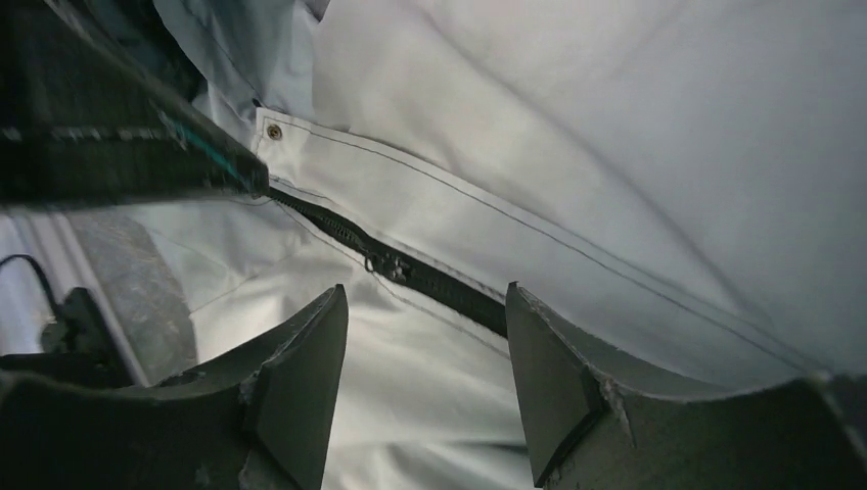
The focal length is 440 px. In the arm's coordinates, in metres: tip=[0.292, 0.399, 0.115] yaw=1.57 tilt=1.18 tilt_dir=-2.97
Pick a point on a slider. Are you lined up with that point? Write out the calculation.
Slider: at (392, 267)
Going straight down, the gripper lands at: (475, 313)
Error right in the picture: about -0.043 m
Error up in the picture: about 0.025 m
Picture right, in the arm's axes = (cos(yaw), sin(yaw)) = (cos(1.57), sin(1.57)) = (0.001, 1.000)
Picture up, in the arm's axes = (-sin(yaw), cos(yaw)) = (-1.000, 0.001)
Move = error right * picture right + error up * picture up = -0.043 * (0.001, 1.000) + 0.025 * (-1.000, 0.001) = (-0.025, -0.043) m
Target = tip + move = (0.292, 0.399) + (-0.025, -0.043) = (0.267, 0.356) m
Distance to move = sqrt((-0.025)^2 + (-0.043)^2) = 0.050 m
Lined up (within 0.02 m)? 0.050 >= 0.02, so no
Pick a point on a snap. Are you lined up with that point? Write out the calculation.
Snap: at (273, 132)
Going straight down, the gripper lands at: (475, 313)
Error right in the picture: about -0.160 m
Error up in the picture: about 0.142 m
Picture right, in the arm's axes = (cos(yaw), sin(yaw)) = (cos(1.57), sin(1.57)) = (0.001, 1.000)
Picture up, in the arm's axes = (-sin(yaw), cos(yaw)) = (-1.000, 0.001)
Move = error right * picture right + error up * picture up = -0.160 * (0.001, 1.000) + 0.142 * (-1.000, 0.001) = (-0.142, -0.160) m
Target = tip + move = (0.292, 0.399) + (-0.142, -0.160) = (0.150, 0.239) m
Distance to move = sqrt((-0.142)^2 + (-0.160)^2) = 0.214 m
Lined up (within 0.02 m)? 0.214 >= 0.02, so no
